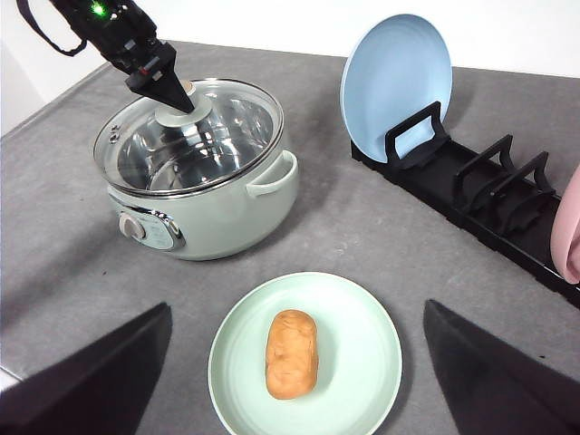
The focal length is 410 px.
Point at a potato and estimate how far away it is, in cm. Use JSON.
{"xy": [293, 352], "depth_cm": 39.7}
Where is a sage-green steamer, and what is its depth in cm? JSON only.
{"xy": [235, 212], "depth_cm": 48.1}
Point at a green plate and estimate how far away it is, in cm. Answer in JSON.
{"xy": [362, 317], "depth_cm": 45.8}
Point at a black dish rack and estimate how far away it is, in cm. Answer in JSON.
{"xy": [471, 190], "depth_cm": 55.3}
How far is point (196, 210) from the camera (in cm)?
46.2
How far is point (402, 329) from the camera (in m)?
0.456
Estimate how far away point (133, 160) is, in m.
0.537
